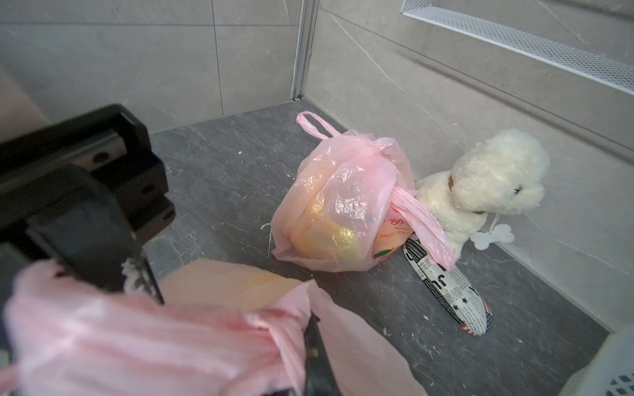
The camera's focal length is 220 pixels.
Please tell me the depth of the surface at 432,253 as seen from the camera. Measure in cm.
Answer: Around 24.4 centimetres.
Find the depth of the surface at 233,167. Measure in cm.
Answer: The surface at 233,167 sits about 48.0 centimetres away.
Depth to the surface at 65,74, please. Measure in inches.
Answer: 16.9 inches from the camera.
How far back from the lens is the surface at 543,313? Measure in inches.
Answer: About 14.9 inches.
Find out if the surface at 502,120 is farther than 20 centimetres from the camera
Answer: Yes
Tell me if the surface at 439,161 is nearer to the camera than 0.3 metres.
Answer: No
